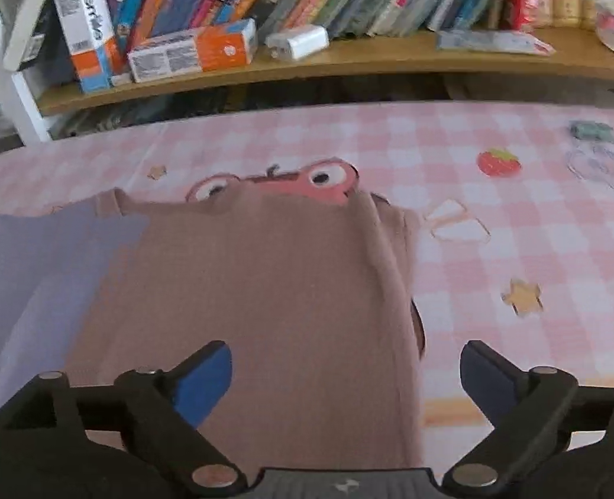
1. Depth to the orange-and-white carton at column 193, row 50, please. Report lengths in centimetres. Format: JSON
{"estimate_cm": 44.9}
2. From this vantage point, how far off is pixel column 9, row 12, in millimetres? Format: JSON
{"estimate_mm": 431}
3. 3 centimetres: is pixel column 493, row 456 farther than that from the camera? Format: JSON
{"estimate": true}
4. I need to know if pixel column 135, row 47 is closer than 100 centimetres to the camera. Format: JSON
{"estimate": true}
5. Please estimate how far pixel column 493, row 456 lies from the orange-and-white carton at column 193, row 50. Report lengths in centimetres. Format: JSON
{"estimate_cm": 49.2}
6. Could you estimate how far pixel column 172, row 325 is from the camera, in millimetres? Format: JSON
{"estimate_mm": 251}
